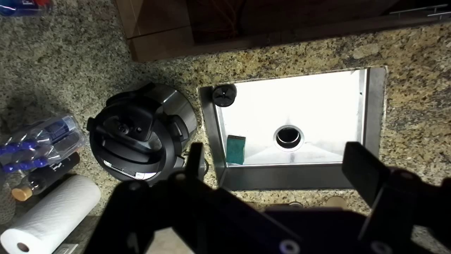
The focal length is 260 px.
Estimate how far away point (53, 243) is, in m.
0.83
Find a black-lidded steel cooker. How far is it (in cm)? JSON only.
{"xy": [141, 137], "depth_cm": 59.7}
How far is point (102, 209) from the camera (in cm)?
108.7
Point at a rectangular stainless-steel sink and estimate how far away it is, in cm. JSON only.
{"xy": [375, 105], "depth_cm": 78.5}
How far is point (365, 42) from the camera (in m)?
0.67
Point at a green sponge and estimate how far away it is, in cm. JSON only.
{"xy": [236, 150], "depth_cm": 102.2}
